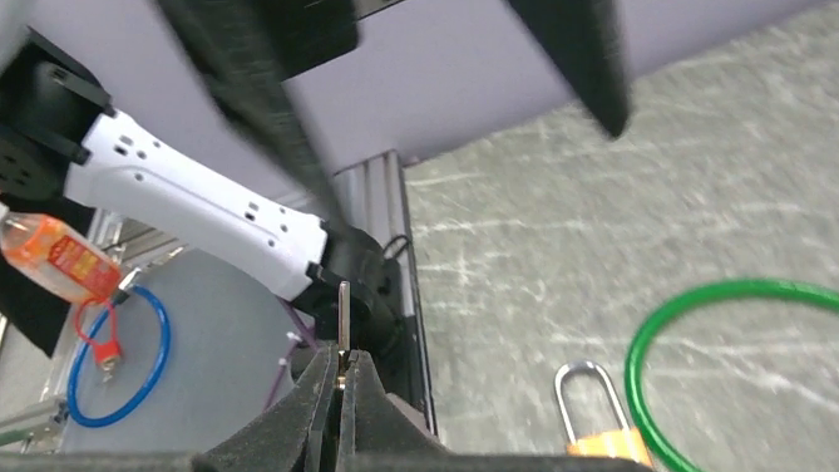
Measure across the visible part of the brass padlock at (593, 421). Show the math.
Actual size ≈ 4.7 cm
Edge pixels: (567, 435), (621, 408)
Size in the image = √((621 - 567)² + (435 - 408)²) = 60 px
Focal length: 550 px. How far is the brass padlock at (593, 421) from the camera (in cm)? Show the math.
Depth = focal length · actual size / size in the image = 550 · 4.7 / 60 = 43.1 cm
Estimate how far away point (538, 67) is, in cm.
65.6
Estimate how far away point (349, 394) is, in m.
0.106
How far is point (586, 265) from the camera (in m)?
0.522
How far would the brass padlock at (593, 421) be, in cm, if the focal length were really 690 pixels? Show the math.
Depth = focal length · actual size / size in the image = 690 · 4.7 / 60 = 54.0 cm
